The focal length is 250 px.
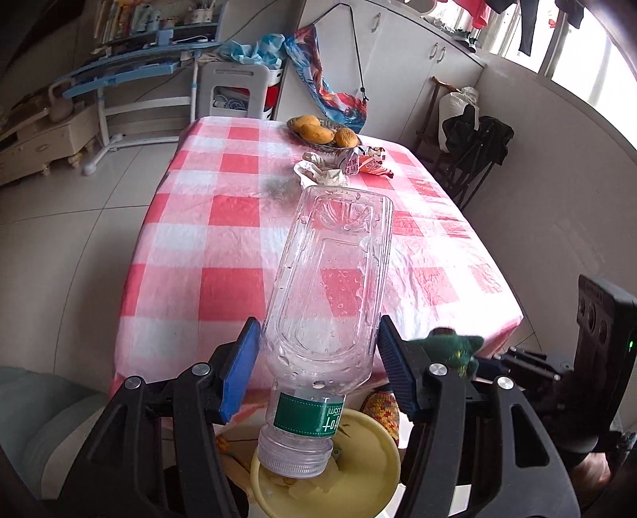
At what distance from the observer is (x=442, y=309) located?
247 millimetres

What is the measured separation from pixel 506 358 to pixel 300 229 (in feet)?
0.618

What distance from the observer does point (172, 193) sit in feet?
0.834

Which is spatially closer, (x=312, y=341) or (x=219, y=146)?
(x=312, y=341)

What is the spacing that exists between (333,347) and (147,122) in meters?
1.687

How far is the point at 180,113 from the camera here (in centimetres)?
110.8

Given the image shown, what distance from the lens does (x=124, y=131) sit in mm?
1045

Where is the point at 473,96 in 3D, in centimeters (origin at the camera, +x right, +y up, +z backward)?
(96.3, 99.9, -102.9)

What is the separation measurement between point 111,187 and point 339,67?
1.250 meters

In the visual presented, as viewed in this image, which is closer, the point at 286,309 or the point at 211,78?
the point at 286,309

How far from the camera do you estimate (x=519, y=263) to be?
99.5cm

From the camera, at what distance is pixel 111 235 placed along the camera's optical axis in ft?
2.146

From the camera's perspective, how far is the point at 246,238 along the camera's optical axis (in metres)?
0.244

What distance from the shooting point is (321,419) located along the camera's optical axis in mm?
96

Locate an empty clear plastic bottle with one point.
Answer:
[331, 287]

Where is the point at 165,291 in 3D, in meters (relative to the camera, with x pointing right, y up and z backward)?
(-0.129, -0.028, -0.179)

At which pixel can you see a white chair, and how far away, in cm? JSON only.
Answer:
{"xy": [235, 96], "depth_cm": 97.1}

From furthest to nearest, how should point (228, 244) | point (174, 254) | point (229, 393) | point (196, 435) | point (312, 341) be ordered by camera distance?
point (228, 244) → point (174, 254) → point (312, 341) → point (229, 393) → point (196, 435)

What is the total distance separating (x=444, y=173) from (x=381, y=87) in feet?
2.051

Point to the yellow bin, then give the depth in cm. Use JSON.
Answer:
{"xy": [382, 458], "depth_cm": 29.4}

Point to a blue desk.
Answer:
(139, 68)
